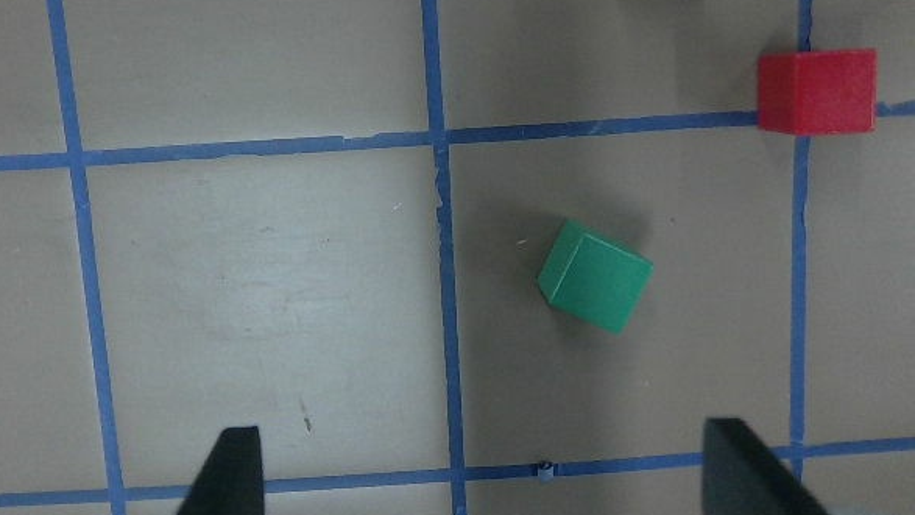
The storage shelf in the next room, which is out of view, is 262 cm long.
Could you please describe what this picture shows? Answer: A red block and a green block sit on a pale surface marked with a grid of blue tape, with two dark gripper fingers visible at the bottom edge.
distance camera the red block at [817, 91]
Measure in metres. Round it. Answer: 0.43
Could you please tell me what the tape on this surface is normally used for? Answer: Marking lines or masking areas
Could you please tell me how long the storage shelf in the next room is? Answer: 262 cm
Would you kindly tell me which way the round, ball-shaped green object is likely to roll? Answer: The green object is actually a block with flat faces and straight edges, not a ball.
